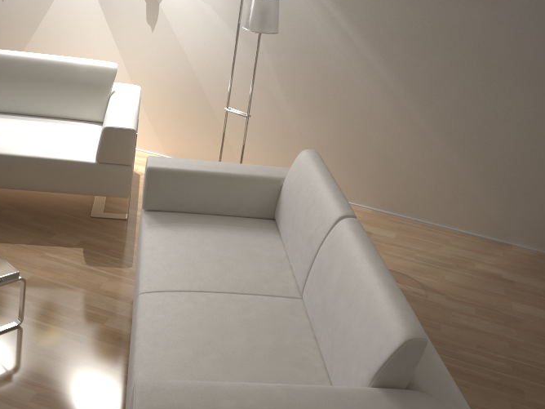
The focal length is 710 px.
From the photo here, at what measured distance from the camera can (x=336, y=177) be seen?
467 centimetres

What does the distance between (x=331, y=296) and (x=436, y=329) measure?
3.99ft

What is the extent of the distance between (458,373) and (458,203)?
1547 millimetres

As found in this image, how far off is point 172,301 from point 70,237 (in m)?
1.33

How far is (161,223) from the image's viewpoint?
3146 mm

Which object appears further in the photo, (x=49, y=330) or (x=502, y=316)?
(x=502, y=316)

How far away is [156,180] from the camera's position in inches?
127

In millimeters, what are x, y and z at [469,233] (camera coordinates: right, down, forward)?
(1222, 174, 4546)

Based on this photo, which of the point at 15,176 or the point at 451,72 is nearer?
the point at 15,176

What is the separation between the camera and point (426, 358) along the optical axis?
7.15 feet

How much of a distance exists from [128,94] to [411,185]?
72.7 inches

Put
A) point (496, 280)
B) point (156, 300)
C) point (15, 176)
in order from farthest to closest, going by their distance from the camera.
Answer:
point (496, 280) → point (15, 176) → point (156, 300)

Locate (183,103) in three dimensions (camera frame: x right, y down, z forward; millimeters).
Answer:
(-601, -682, 4802)

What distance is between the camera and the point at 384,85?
172 inches

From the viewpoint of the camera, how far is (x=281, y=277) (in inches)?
113

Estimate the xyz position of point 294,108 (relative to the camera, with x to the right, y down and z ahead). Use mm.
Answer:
(146, -619, 4589)

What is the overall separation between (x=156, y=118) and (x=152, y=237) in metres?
2.04

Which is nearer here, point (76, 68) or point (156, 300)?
point (156, 300)

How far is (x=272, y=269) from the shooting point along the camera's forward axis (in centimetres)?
290

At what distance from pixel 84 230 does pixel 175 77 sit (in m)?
1.39

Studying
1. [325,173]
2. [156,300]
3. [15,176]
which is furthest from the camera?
[15,176]

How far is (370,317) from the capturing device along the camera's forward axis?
215cm

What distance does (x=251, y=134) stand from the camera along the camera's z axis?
474 centimetres
